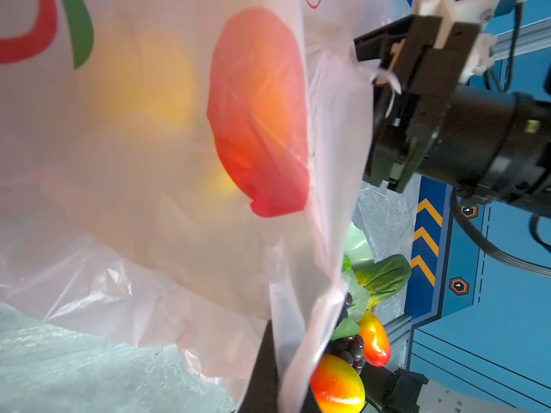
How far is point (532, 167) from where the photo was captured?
0.11m

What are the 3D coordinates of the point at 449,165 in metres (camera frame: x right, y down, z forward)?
(0.096, -0.021, 0.125)

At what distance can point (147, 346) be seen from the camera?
0.705ft

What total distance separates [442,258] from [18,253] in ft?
2.79

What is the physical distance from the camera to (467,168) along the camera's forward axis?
4.83 inches

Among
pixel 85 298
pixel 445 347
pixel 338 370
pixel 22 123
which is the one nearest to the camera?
pixel 22 123

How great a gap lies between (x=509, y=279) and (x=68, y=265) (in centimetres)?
84.5

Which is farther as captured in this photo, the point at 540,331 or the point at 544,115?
the point at 540,331

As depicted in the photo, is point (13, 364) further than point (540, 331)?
No

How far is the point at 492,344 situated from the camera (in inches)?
22.68

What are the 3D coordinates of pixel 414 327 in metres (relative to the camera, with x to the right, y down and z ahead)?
(0.431, 0.352, 0.710)

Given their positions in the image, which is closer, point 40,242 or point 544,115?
point 544,115

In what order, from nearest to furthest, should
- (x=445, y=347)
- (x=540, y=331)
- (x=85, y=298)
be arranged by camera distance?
(x=85, y=298) → (x=540, y=331) → (x=445, y=347)

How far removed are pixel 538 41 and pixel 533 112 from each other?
0.71 metres

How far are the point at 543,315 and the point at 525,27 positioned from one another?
2.053 feet

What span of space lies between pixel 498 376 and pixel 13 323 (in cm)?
89.2

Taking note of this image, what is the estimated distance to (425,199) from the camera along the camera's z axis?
719 mm

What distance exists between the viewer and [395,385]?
43.2cm

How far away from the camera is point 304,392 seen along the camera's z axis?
2.46 inches

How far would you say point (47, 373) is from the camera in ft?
0.57

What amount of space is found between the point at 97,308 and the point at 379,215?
1.589ft

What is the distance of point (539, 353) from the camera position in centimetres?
51.6

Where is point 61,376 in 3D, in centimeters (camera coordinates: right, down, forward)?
(-16.1, 12.0, 17.9)
